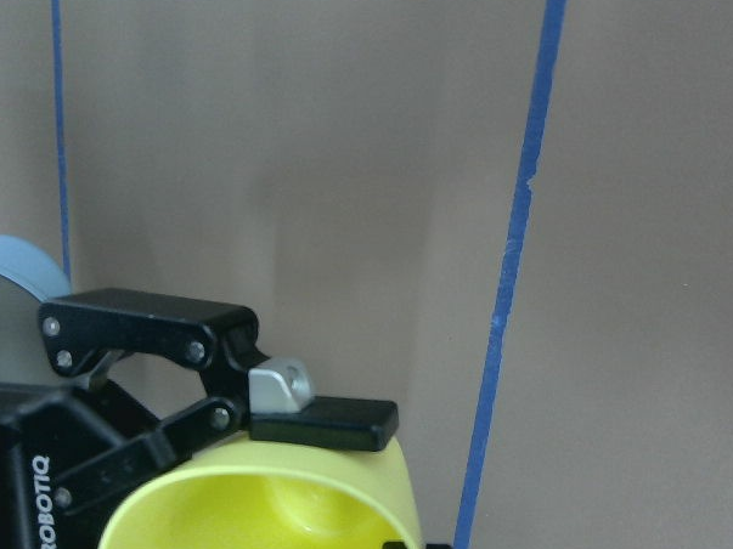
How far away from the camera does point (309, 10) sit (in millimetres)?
347

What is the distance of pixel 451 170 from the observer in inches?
12.80

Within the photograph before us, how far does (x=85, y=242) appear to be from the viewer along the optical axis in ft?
1.626

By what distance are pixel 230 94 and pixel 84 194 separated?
18.4 centimetres

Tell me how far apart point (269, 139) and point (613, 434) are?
28.1 cm

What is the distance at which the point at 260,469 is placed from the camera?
139 millimetres

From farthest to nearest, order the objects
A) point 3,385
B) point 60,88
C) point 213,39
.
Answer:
1. point 60,88
2. point 213,39
3. point 3,385

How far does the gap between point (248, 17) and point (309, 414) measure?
12.00 inches

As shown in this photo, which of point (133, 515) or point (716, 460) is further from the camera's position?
point (716, 460)

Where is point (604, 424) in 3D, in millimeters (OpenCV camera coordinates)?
(133, 84, 314)

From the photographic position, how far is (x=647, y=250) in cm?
28.5

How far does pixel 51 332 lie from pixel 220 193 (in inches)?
9.56

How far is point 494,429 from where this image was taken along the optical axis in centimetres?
34.6

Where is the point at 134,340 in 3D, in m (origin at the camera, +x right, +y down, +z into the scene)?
(-0.071, 0.020, 0.172)

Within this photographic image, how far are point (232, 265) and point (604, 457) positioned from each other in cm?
27.9

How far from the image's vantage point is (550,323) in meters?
0.316

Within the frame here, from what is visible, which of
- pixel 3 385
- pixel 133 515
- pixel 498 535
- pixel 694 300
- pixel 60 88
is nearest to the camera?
pixel 133 515

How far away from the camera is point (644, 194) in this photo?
0.922 feet

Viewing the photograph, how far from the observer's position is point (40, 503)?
0.173m

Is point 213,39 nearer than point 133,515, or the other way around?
point 133,515

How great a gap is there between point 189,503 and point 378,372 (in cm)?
21.4

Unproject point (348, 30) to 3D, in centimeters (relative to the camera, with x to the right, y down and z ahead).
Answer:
(-1.1, -14.7, 33.8)

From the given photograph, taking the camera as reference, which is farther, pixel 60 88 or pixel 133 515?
pixel 60 88
